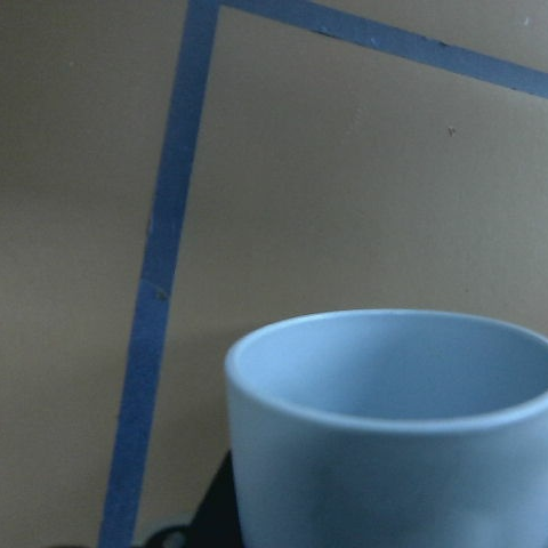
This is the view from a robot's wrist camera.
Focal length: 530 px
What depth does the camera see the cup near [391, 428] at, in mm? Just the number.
111
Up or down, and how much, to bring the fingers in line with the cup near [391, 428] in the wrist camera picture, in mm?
31 up
